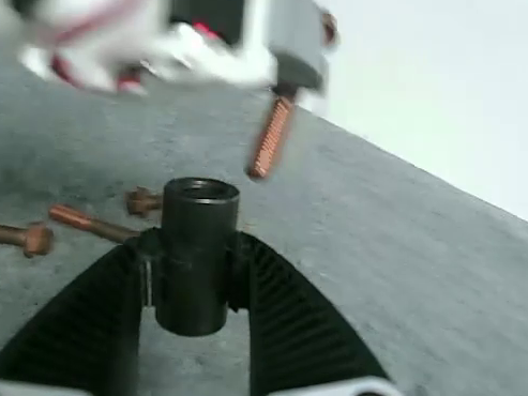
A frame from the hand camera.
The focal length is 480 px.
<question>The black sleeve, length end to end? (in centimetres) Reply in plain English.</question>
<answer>The longest measurement of the black sleeve is around 3.9cm.</answer>
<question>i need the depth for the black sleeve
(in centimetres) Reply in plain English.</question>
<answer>The depth at the black sleeve is 11.1cm.</answer>
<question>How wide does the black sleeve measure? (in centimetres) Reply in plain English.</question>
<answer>From the image, the width of the black sleeve is estimated at 2.2cm.</answer>
